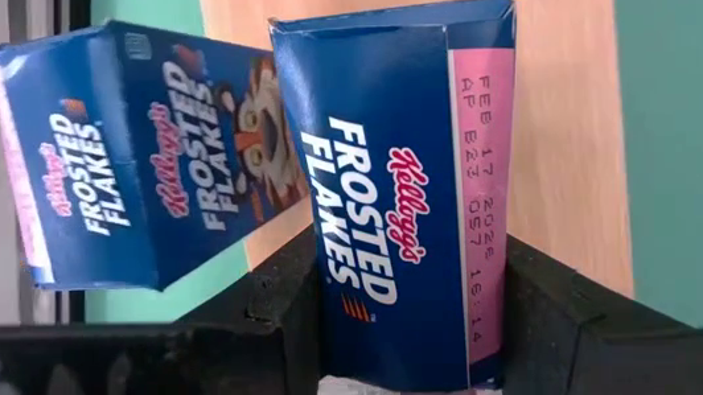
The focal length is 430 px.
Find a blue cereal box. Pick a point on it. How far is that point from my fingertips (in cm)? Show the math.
Where the fingertips would meet: at (401, 236), depth: about 11.0 cm
Blue cereal box: at (153, 164), depth: about 11.1 cm
Ahead = object depth - fingertip depth = 11.1 - 11.0 = 0.1 cm
Right of the fingertips: about -6.4 cm
Down from the fingertips: about -1.8 cm
Straight-line distance = sqrt(ahead^2 + right^2 + down^2) = sqrt(0.1^2 + (-6.4)^2 + (-1.8)^2) = 6.6 cm
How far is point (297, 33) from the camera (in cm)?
6.5
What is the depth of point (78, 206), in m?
0.108
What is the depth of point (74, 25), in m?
0.285
